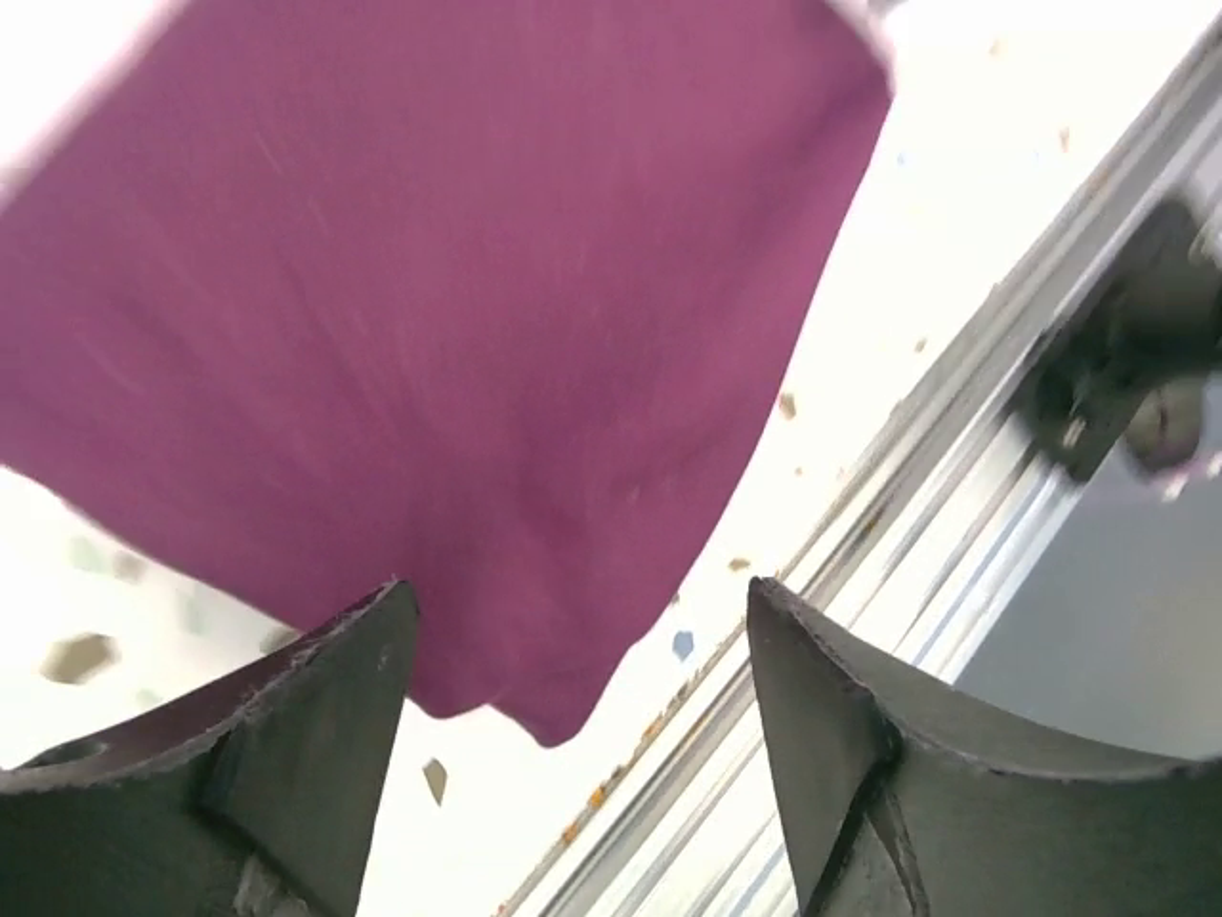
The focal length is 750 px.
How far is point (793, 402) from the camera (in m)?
0.346
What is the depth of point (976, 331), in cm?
39.7
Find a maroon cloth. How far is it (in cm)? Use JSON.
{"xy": [422, 291], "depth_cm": 27.0}
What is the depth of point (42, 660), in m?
0.228
